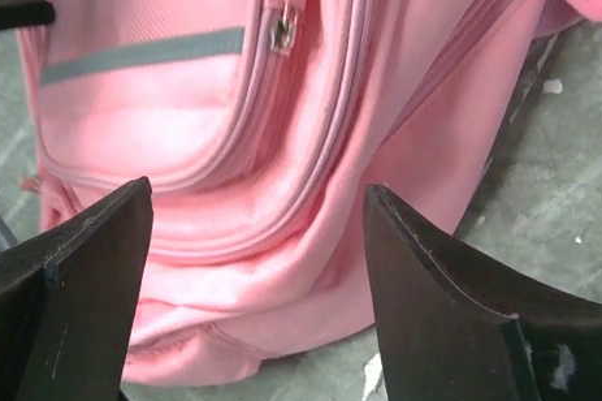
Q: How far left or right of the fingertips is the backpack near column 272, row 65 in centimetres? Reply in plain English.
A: Something like 0.4 cm right.
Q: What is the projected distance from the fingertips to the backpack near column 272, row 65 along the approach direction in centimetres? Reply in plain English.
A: The backpack near column 272, row 65 is 6.0 cm ahead.
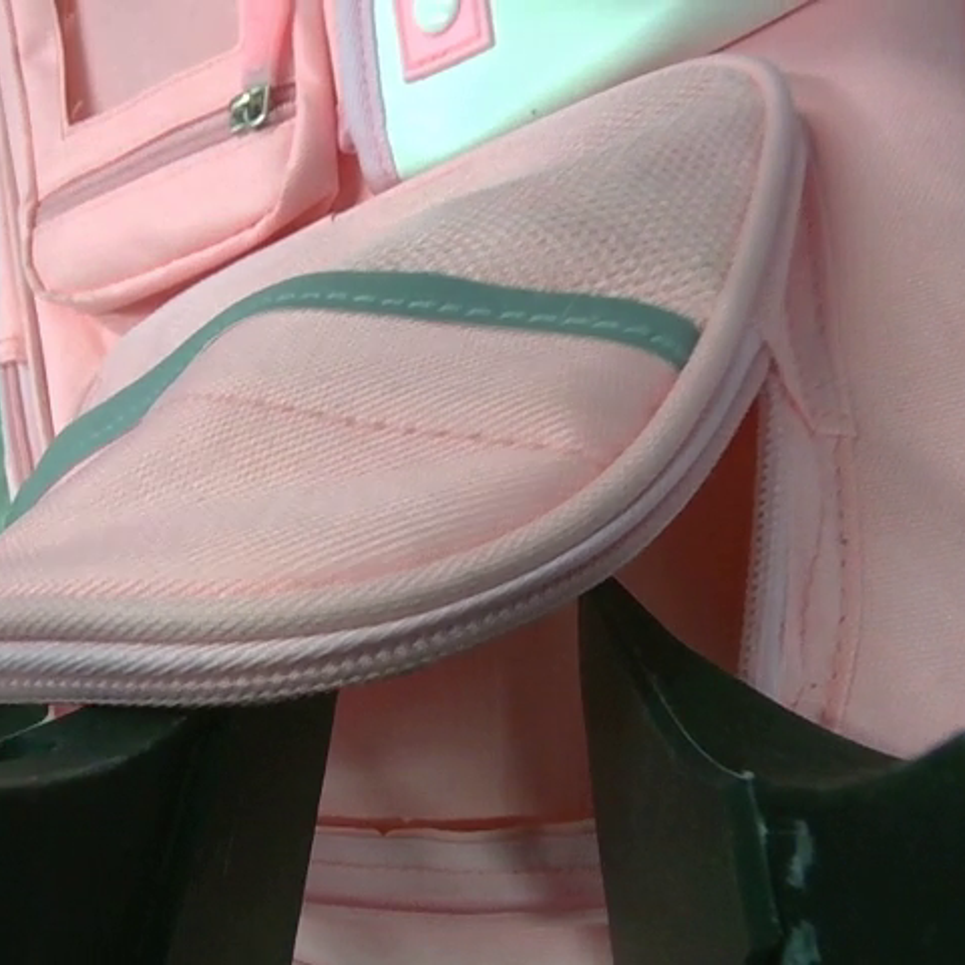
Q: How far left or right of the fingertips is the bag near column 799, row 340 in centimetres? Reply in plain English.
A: Something like 5.1 cm right.
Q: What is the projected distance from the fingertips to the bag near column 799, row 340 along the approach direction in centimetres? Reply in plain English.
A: The bag near column 799, row 340 is 1.7 cm ahead.
